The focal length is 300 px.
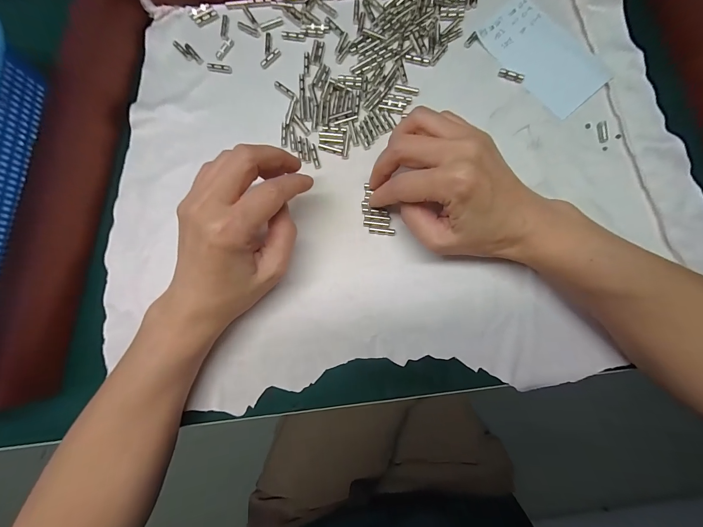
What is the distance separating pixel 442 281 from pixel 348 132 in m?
0.141

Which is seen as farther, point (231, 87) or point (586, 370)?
point (231, 87)

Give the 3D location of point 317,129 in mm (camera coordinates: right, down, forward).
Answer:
(-28, -110, 242)

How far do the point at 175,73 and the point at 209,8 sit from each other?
65 mm

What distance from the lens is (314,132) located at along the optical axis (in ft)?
0.796

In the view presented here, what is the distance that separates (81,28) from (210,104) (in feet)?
0.317

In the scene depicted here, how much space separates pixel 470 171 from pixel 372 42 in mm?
166

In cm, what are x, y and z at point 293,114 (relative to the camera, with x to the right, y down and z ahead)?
(-4.7, -12.3, 24.4)

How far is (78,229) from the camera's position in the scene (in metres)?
0.236

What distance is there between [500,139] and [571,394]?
465mm

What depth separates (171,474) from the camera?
52.6 cm

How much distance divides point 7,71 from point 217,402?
0.269 m

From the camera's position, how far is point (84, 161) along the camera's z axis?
234 mm

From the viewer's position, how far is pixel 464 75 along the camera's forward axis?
0.806ft

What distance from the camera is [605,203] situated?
0.747 ft

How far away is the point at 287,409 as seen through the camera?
8.66 inches

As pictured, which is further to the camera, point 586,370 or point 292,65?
point 292,65

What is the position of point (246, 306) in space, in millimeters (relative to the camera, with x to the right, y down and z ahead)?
(-70, 29, 198)

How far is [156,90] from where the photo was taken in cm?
25.4

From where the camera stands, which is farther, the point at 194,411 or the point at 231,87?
the point at 231,87

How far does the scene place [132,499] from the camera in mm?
193
